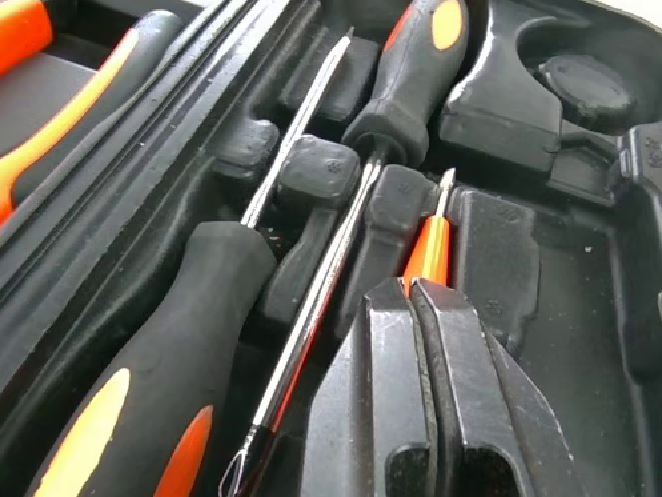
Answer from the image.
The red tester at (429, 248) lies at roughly 118 mm from the camera.
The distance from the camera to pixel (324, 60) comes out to 168 mm.
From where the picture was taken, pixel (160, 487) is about 82 mm away.
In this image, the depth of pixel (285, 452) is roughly 93 mm.
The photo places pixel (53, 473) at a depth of 79 mm.
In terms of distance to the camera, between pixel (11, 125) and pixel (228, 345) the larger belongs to pixel (11, 125).
